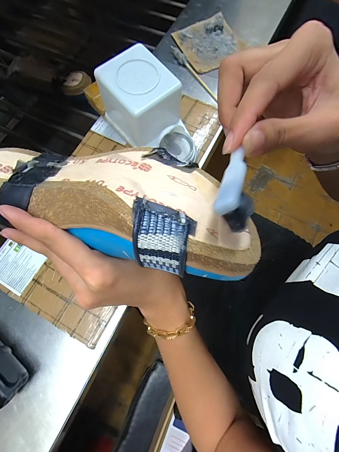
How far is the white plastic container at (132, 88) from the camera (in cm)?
35.1
